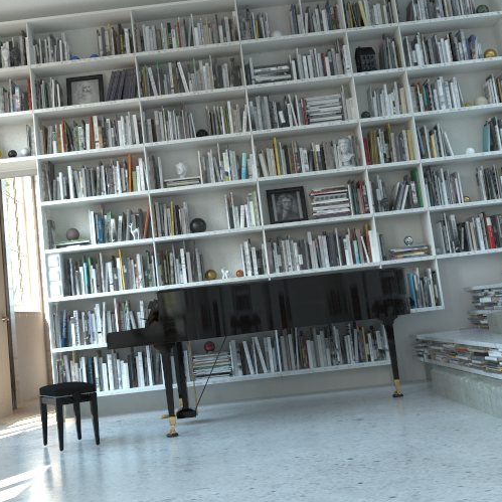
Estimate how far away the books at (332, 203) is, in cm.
699.2
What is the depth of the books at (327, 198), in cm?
700.4
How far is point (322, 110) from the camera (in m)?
7.135
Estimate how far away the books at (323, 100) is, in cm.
715.1
